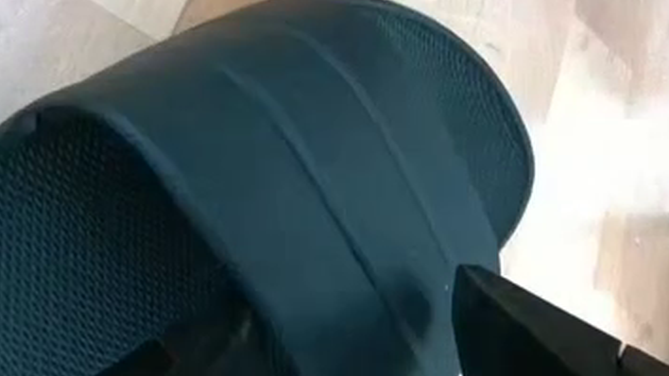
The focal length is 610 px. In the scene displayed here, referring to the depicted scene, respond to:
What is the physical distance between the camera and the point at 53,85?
0.418ft

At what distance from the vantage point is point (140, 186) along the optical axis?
119 millimetres

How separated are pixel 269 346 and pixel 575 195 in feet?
0.584

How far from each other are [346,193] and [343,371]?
3.2 centimetres

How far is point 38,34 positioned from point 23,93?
1.3 centimetres

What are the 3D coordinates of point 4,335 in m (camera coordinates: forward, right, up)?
(0.108, -0.060, -0.027)

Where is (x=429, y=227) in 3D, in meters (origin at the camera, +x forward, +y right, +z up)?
(0.131, 0.020, -0.008)

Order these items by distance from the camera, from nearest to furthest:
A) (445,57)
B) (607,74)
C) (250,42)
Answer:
(250,42)
(445,57)
(607,74)

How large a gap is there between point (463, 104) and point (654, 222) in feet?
0.534

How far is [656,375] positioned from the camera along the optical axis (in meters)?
0.070

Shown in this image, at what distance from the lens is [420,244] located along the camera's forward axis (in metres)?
0.127

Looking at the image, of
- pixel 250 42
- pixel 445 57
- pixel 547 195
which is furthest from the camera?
pixel 547 195

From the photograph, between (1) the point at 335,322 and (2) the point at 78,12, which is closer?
(1) the point at 335,322

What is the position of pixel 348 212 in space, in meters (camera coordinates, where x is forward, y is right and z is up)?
(0.114, 0.002, -0.004)

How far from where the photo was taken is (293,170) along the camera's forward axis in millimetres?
107

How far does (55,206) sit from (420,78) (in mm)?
89

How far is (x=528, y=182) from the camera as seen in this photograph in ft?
0.585

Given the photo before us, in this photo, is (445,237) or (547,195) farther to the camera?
(547,195)

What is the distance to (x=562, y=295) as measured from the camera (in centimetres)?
23.5

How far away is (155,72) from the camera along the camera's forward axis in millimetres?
101

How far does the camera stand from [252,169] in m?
0.101

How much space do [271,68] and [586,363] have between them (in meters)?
0.072

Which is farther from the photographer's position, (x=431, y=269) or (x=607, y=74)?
(x=607, y=74)
